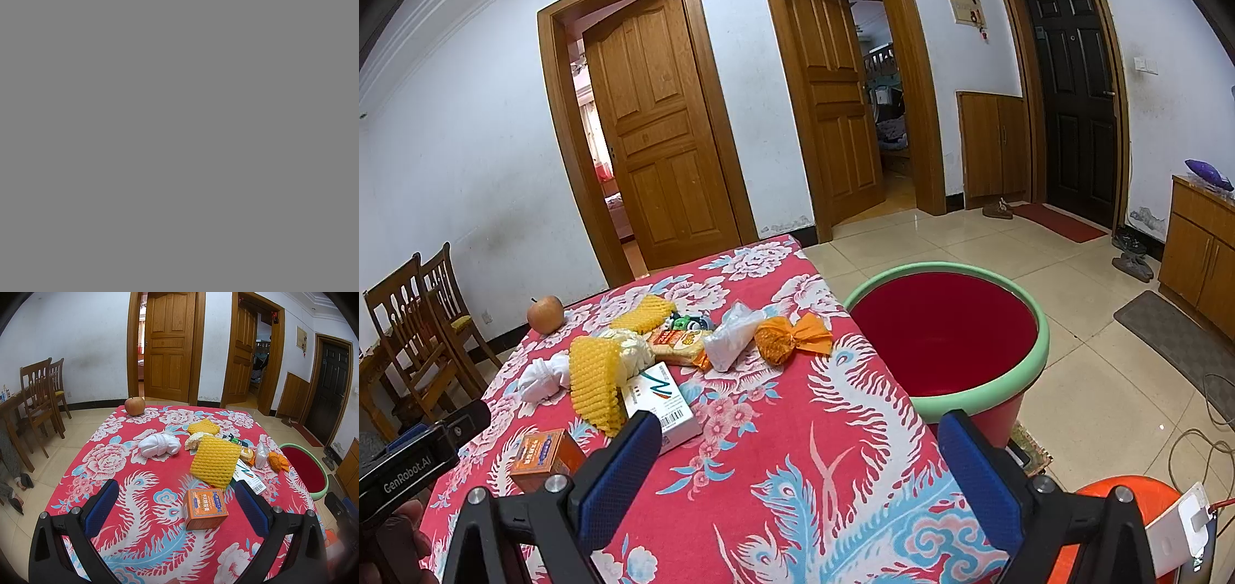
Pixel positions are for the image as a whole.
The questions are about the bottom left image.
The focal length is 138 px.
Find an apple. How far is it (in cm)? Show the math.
Position in the image: (134, 406)
Edges: (133, 396), (135, 416)
Apparent size = √((135 - 133)² + (416 - 396)²) = 20 px
Actual size ≈ 6.4 cm
Distance = focal length · actual size / apparent size = 138 · 6.4 / 20 = 44.2 cm
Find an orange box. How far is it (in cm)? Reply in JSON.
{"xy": [204, 508], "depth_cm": 14.8}
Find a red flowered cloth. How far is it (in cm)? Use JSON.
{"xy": [125, 471], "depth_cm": 24.7}
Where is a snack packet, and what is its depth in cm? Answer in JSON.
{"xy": [246, 454], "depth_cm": 27.7}
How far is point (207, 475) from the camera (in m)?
0.23
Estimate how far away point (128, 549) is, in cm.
13.0
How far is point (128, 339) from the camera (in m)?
1.34
